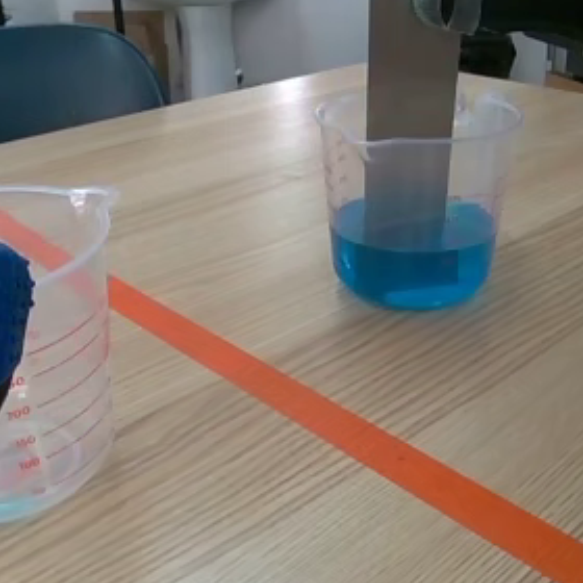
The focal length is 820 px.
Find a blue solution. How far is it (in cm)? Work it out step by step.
Position in the image: (438, 271)
Endpoints: (333, 254), (491, 257)
Size in the image = √((491 − 333)² + (257 − 254)²) = 158 px
Physical size ≈ 7.3 cm
Depth = focal length × physical size ÷ size in the image = 820 × 7.3 ÷ 158 = 37.9 cm
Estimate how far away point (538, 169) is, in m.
0.570
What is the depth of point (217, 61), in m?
2.503
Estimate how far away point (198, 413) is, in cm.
31.5
